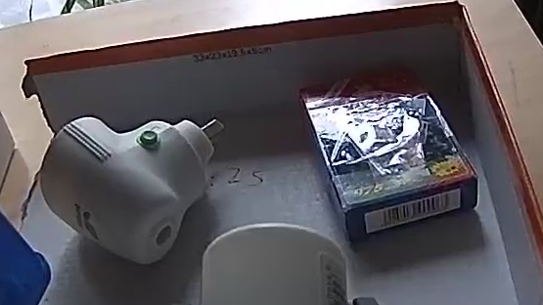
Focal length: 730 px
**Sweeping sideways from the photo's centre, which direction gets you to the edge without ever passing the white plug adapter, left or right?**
right

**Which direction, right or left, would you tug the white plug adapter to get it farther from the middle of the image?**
left

